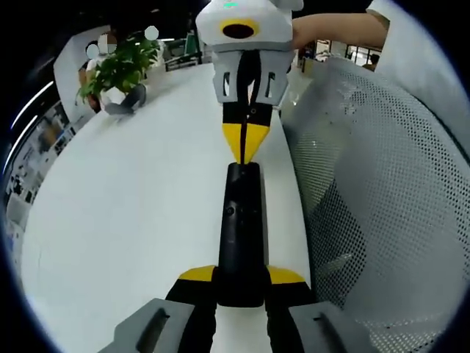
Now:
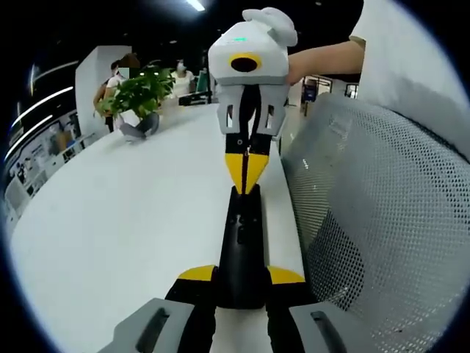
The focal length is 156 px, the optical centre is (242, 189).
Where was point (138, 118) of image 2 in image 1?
[123, 93]
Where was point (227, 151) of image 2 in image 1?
[224, 121]
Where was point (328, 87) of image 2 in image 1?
[327, 45]
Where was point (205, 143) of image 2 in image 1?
[197, 108]
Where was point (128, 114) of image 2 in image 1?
[112, 92]
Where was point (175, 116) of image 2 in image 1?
[163, 83]
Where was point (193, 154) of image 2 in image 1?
[186, 123]
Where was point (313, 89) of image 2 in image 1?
[311, 46]
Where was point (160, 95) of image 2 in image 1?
[144, 66]
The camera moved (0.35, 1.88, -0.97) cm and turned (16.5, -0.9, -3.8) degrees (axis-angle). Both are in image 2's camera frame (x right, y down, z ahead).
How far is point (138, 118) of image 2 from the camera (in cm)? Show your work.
Match in image 1: (123, 93)
Lens distortion: too large to triangulate
Estimated depth ≈ 49.1 cm
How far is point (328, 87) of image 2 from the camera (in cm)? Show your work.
Match in image 1: (327, 45)
Lens distortion: too large to triangulate
Estimated depth ≈ 373.2 cm
